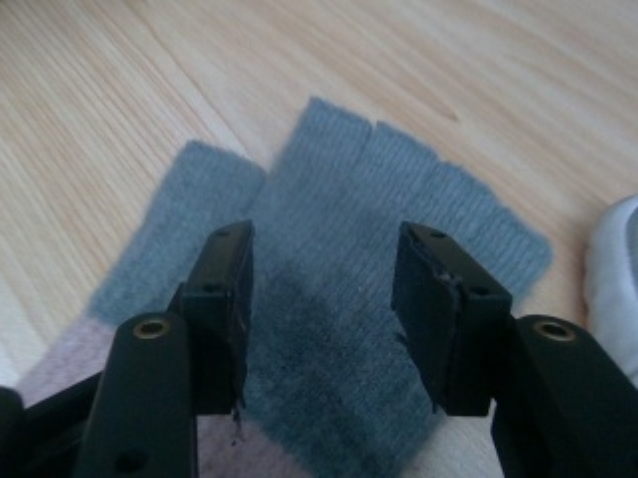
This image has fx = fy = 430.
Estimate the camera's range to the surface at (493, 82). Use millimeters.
181
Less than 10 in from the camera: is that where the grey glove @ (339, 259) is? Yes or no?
Yes
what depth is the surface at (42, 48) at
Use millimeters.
157
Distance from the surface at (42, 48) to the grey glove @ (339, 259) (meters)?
0.141
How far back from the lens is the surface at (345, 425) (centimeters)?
11.5
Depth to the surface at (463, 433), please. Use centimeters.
11.9
